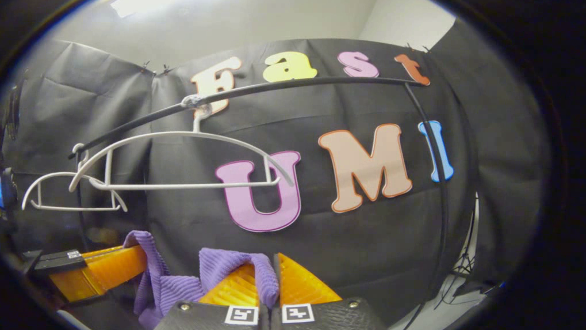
Input: Do you think the rail at (301,83) or the purple garment at (226,266) is closer to the camera? Format: JSON
Output: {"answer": "purple garment"}
Input: Do you think the surface at (386,91) or the surface at (161,246) is closer to the camera? Format: JSON
Output: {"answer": "surface at (161,246)"}
Input: Do you think the surface at (275,60) or the surface at (221,215) is closer to the camera? Format: JSON
Output: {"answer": "surface at (221,215)"}
Input: Do you think the surface at (214,60) or the surface at (379,159) is closer to the camera? Format: JSON
Output: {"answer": "surface at (379,159)"}
